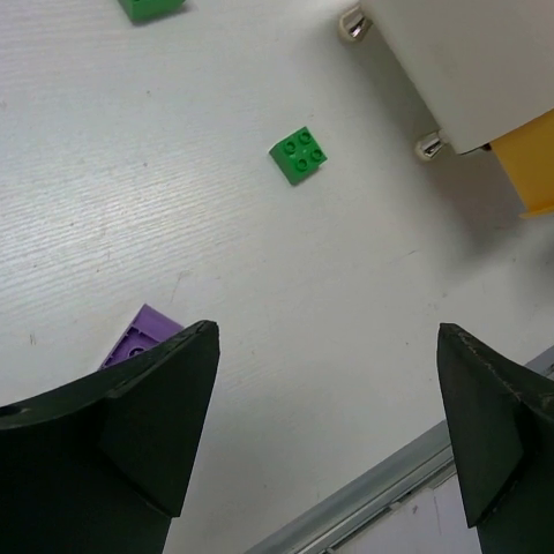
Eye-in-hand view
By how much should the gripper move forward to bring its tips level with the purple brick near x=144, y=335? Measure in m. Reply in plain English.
The forward distance from the fingertips along the tool axis to the purple brick near x=144, y=335 is 0.078 meters.

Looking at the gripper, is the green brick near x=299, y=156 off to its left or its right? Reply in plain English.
In this image, the green brick near x=299, y=156 sits on the gripper's left.

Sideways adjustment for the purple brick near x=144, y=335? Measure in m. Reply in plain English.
The lateral move that lines the hand up with the purple brick near x=144, y=335 is 0.125 meters to the left.

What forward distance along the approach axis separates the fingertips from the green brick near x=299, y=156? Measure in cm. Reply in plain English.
The axial distance from the jaws to the green brick near x=299, y=156 is 22.1 centimeters.

